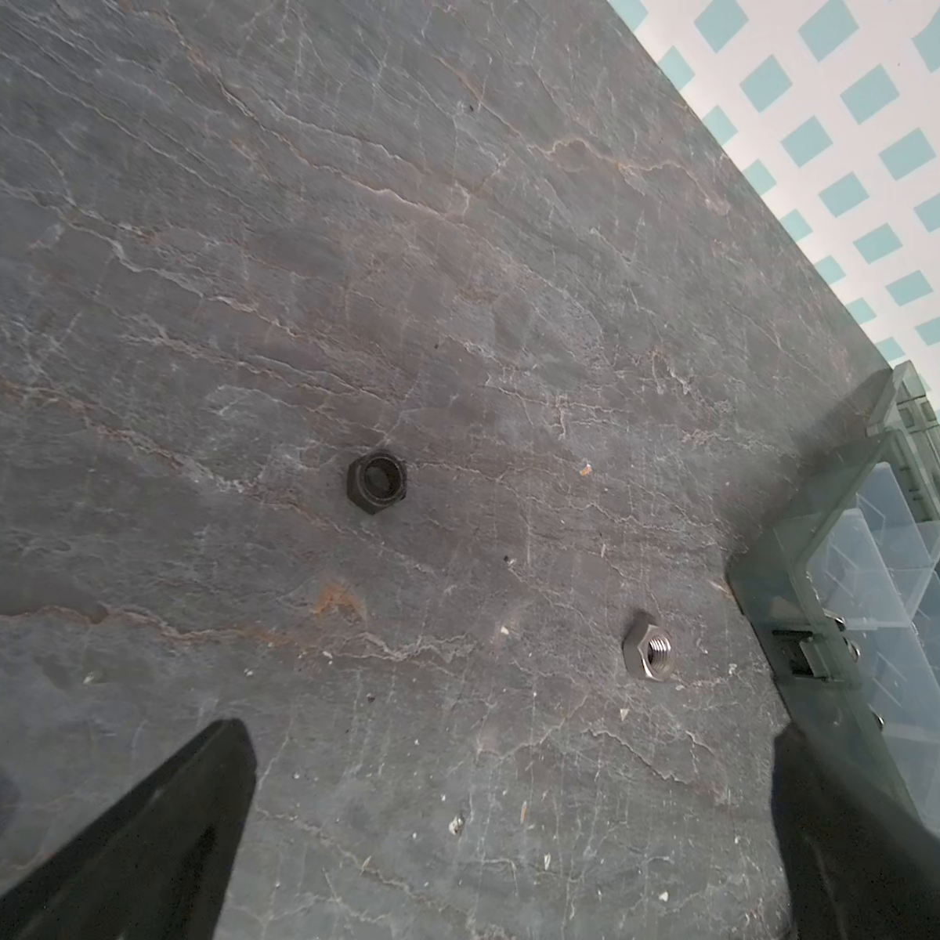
Suppose the picture is shown in a mirror. Does the small silver nut at (648,641) then appear on the left?

yes

Scanning the photo from top to bottom, which of the black nut at (377,475) or the small silver nut at (648,641) would you reach last?

the small silver nut

In the camera's view, which direction should the gripper travel to get farther from the black nut at (377,475), left or right?

right

In this photo, which edge of the small silver nut at (648,641) faces toward the black nut at (377,475): left or right?

left

